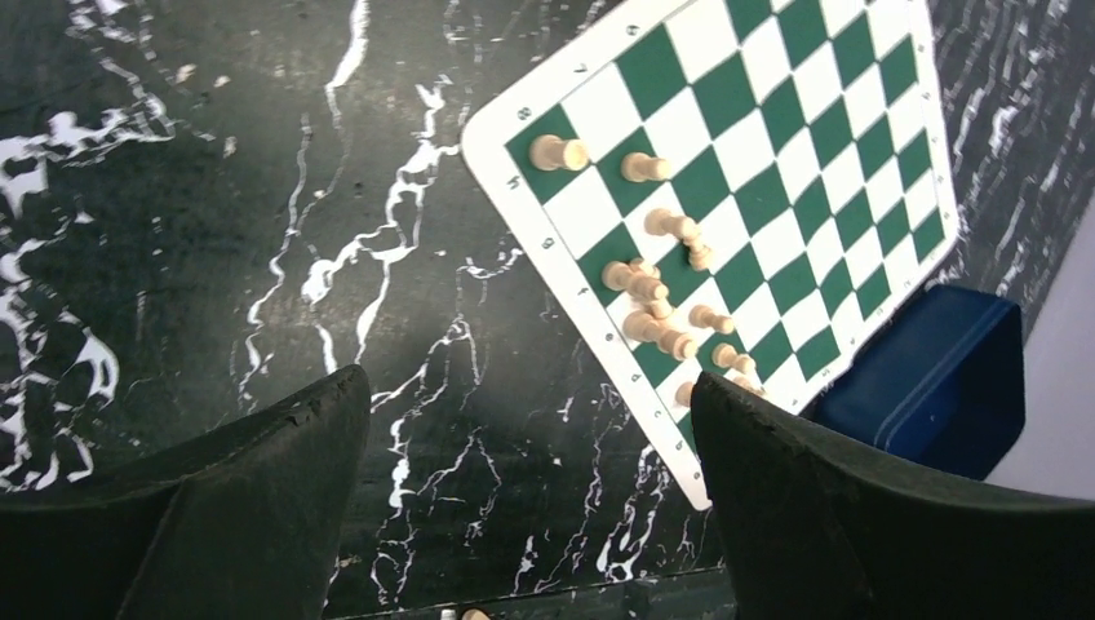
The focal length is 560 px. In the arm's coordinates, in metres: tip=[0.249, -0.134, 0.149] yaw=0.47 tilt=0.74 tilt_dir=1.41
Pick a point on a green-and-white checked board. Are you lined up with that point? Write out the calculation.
Green-and-white checked board: pixel (770, 91)
Going straight down, the gripper lands at: (394, 278)
Gap right in the picture ≈ 0.231 m
Gap up in the picture ≈ 0.092 m
Picture right, in the arm's axes = (cos(yaw), sin(yaw)) = (cos(0.47), sin(0.47)) = (0.892, 0.453)
Picture up, in the arm's axes = (-sin(yaw), cos(yaw)) = (-0.453, 0.892)
Move = gap right × picture right + gap up × picture up = 0.231 × (0.892, 0.453) + 0.092 × (-0.453, 0.892) = (0.164, 0.187) m
Goal = tip + move = (0.249, -0.134) + (0.164, 0.187) = (0.413, 0.053) m
Distance to move = √(0.164² + 0.187²) = 0.249 m
Lined up (within 0.02 m)? 0.249 ≥ 0.02, so no
